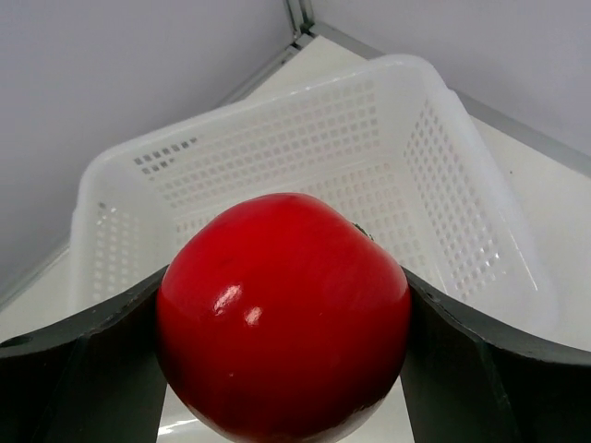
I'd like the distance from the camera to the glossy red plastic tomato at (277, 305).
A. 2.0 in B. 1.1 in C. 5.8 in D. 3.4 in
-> D.
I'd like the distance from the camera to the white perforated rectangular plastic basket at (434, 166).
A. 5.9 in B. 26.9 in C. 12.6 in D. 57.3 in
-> C.
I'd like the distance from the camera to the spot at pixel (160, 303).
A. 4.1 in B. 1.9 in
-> A.
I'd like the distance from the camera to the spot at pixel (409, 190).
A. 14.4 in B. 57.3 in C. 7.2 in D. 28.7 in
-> A.
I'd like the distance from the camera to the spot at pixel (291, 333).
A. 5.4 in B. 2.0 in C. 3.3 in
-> C.
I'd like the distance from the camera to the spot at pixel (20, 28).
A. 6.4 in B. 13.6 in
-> B.
